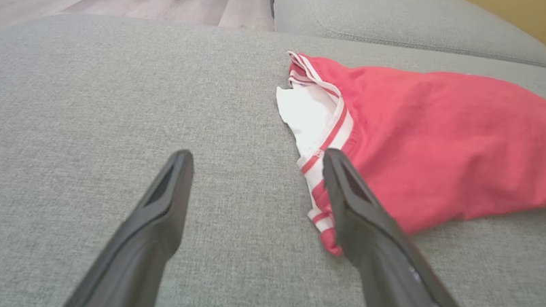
Distance of the garment at (467, 145) from the lens? Measure in cm. Answer: 21.5 cm
Distance of point (194, 303) from the lens? Measure in cm. Answer: 15.1 cm
Distance of point (216, 189) from the lens? Measure in cm. Answer: 19.5 cm
Distance of point (428, 225) from the lens? Measure in cm. Answer: 18.8 cm
